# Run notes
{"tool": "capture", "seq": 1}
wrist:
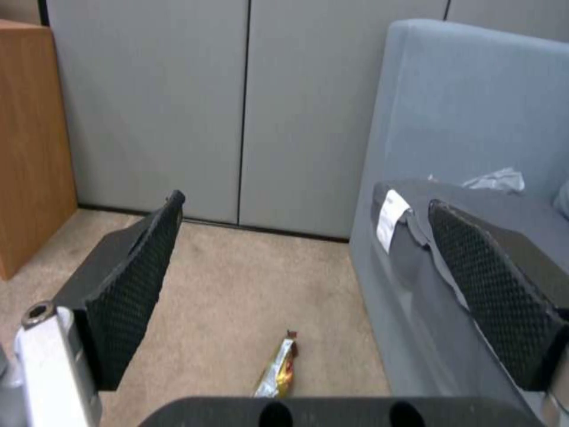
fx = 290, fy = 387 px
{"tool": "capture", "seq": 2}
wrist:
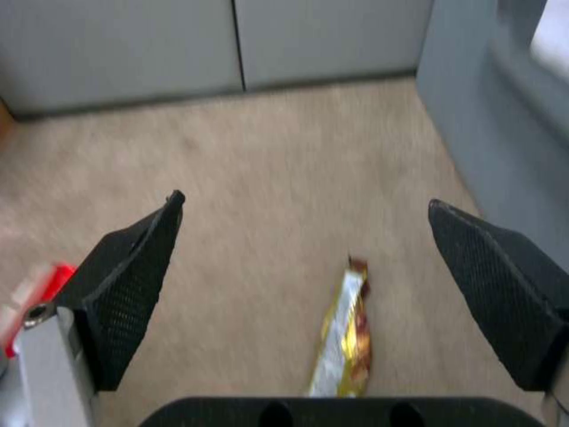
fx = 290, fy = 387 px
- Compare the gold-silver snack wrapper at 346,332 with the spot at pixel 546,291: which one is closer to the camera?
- The spot at pixel 546,291
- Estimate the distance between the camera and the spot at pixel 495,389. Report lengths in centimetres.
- 32.0 centimetres
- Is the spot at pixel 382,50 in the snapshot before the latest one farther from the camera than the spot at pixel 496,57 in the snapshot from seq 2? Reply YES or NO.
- YES
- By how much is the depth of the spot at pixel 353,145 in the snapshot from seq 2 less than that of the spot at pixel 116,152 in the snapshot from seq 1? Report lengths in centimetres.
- 37.0 centimetres
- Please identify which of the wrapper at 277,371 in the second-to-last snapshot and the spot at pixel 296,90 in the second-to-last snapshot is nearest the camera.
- The wrapper at 277,371 in the second-to-last snapshot
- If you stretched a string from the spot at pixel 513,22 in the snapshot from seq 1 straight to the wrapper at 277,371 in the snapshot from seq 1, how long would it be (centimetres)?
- 98.1 centimetres
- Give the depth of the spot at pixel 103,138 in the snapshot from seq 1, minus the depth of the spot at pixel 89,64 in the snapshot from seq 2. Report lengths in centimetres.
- 29.4 centimetres
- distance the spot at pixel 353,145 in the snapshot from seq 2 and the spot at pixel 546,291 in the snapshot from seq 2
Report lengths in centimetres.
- 50.5 centimetres
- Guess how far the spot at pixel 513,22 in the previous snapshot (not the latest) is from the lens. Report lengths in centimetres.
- 82.9 centimetres
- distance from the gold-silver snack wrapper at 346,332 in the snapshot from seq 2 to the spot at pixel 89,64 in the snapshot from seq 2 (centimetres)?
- 67.2 centimetres
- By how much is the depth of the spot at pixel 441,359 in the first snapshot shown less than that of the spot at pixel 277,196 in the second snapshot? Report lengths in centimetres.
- 10.2 centimetres
